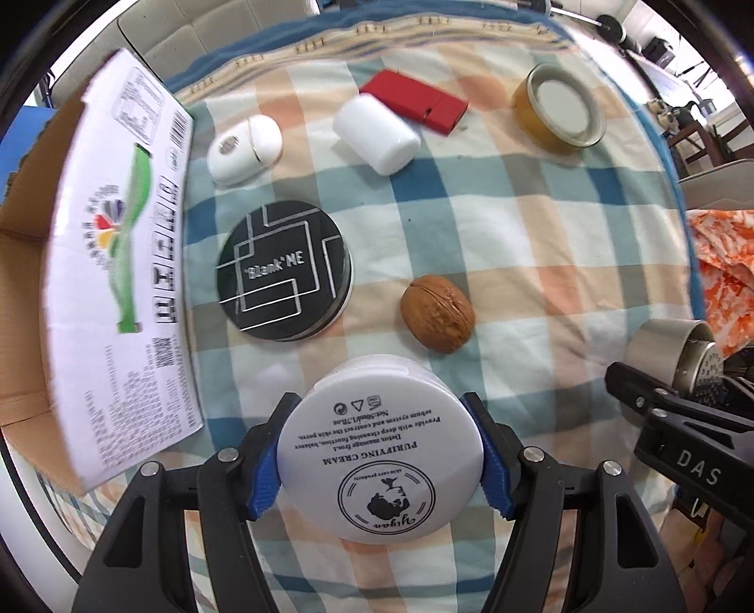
**If the two objects were slid sideways until they lined up along the camera's line of sight, which would block the other from view, the gold-rimmed lid or the white cream jar?
A. the gold-rimmed lid
B. the white cream jar**
B

**Would an on-camera flash light the white cream jar more strongly than the gold-rimmed lid?
A. yes
B. no**
A

**Using clock directions with 12 straight ahead, is the gold-rimmed lid nearer 3 o'clock or 9 o'clock for someone in front of the camera facing it?
A. 3 o'clock
B. 9 o'clock**
B

**A point further along the ray from the walnut past the gold-rimmed lid lies on which side of the gold-rimmed lid, right or left?
A. right
B. left**
A

**If rows were numbered upward starting from the bottom edge, which of the white cream jar or the white cylinder at column 376, row 133 would be in a lower-numbered row?
A. the white cylinder
B. the white cream jar**
B

